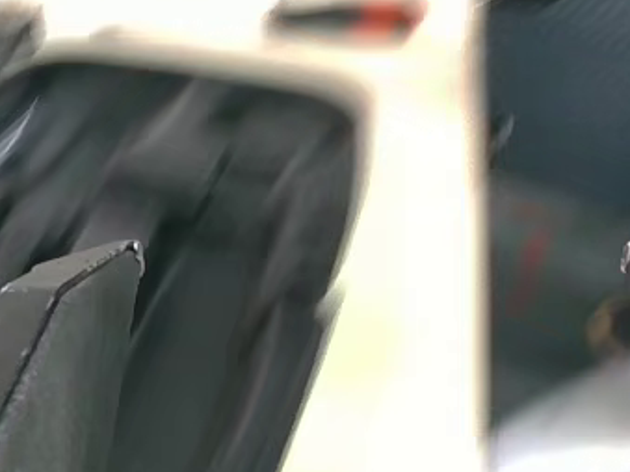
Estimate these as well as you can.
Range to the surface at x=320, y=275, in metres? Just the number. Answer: 0.195
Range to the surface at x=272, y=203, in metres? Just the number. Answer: 0.226
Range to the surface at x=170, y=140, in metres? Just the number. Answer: 0.246
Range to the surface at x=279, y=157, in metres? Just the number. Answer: 0.247
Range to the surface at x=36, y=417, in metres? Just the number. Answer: 0.069
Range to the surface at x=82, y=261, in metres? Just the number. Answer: 0.091
